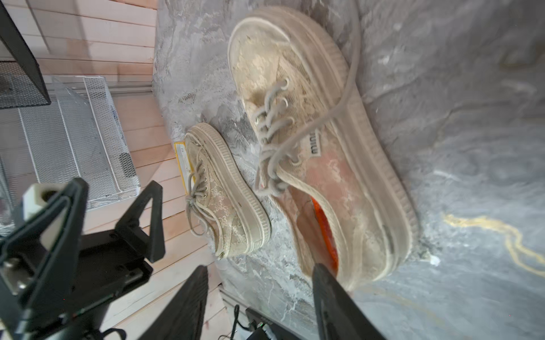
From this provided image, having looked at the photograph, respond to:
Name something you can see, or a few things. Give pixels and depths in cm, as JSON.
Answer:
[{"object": "orange insole", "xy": [324, 230], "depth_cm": 17.1}, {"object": "shoe", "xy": [324, 132], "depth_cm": 14.5}]

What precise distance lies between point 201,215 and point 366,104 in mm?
278

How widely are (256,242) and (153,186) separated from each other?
0.17m

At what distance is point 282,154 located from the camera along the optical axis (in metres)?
0.14

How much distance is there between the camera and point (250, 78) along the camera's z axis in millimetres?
196

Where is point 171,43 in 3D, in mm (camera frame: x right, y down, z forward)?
(-210, -272, 445)

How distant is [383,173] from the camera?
149mm

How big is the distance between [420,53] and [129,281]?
0.29m

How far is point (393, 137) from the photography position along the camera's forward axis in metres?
0.15

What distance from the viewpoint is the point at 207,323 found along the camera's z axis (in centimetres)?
62.9

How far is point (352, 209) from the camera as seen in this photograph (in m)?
0.13

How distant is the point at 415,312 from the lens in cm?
17.2

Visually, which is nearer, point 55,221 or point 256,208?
point 55,221

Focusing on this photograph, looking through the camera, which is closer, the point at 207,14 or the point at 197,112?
the point at 207,14

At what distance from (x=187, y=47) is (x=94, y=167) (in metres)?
0.40

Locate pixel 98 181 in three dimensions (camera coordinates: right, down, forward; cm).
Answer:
(-44.1, 3.5, 51.7)

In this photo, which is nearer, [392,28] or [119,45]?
[392,28]

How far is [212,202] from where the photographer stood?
0.31m
